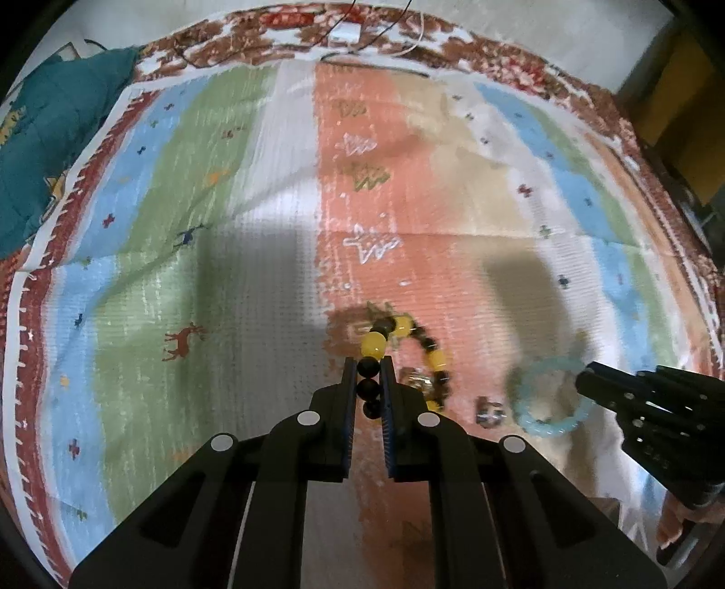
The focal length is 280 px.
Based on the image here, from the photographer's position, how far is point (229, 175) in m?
0.22

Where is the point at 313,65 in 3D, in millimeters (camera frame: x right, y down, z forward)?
(-90, -387, 332)

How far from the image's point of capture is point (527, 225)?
25.0cm

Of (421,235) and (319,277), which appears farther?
(421,235)

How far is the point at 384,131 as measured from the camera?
278 mm

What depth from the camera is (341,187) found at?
0.710ft

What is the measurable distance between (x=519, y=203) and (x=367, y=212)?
175 mm

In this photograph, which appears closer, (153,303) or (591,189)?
(153,303)

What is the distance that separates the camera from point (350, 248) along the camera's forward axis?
0.678 ft

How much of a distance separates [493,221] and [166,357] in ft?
0.98

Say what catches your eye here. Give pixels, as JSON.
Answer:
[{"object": "teal cushion", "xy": [49, 150]}, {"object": "yellow-and-black beaded bracelet", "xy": [410, 340]}]

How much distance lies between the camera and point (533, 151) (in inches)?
12.84

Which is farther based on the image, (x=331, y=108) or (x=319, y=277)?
(x=331, y=108)

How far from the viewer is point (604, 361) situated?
20.1 cm

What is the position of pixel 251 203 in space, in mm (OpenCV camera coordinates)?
(-92, -76, 198)

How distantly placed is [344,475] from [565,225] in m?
0.34

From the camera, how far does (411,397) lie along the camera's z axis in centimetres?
9.2

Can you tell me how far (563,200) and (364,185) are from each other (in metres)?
0.26
